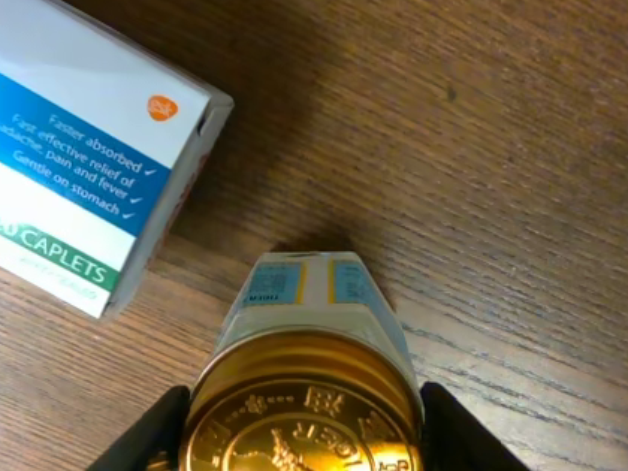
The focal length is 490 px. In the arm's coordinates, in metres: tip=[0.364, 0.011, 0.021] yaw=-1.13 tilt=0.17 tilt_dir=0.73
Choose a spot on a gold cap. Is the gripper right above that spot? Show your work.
Gold cap: at (301, 438)
Where the gripper would land: (306, 410)
Offset right in the image ≈ 0.001 m
Offset up in the image ≈ 0.009 m, after correcting for the viewing angle (in raw pixels, the point is below the landing spot)
Image right, in the arm's axes = (cos(yaw), sin(yaw)) = (cos(-1.13), sin(-1.13)) = (0.427, -0.904)
Image up, in the arm's axes = (-sin(yaw), cos(yaw)) = (0.904, 0.427)
Move = offset right · image right + offset up · image up = 0.001 · (0.427, -0.904) + 0.009 · (0.904, 0.427) = (0.009, 0.003) m
New position = tip + move = (0.364, 0.011) + (0.009, 0.003) = (0.373, 0.014) m
Distance to move = √(0.009² + 0.003²) = 0.009 m
Lined up (within 0.02 m)? 0.009 < 0.02, so yes
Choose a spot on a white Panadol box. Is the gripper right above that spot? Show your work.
White Panadol box: at (18, 127)
Where the gripper would land: (306, 410)
Offset right in the image ≈ -0.050 m
Offset up in the image ≈ 0.053 m
Image right, in the arm's axes = (cos(yaw), sin(yaw)) = (cos(-1.13), sin(-1.13)) = (0.427, -0.904)
Image up, in the arm's axes = (-sin(yaw), cos(yaw)) = (0.904, 0.427)
Move = offset right · image right + offset up · image up = -0.050 · (0.427, -0.904) + 0.053 · (0.904, 0.427) = (0.027, 0.068) m
New position = tip + move = (0.364, 0.011) + (0.027, 0.068) = (0.391, 0.079) m
Distance to move = √(0.027² + 0.068²) = 0.073 m
Lined up (within 0.02 m)? 0.073 ≥ 0.02, so no
